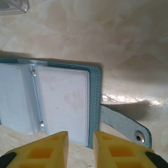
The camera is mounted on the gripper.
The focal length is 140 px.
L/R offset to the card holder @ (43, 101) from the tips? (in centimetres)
4.3 cm left.
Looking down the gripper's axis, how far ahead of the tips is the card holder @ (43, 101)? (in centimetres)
6.8 cm.
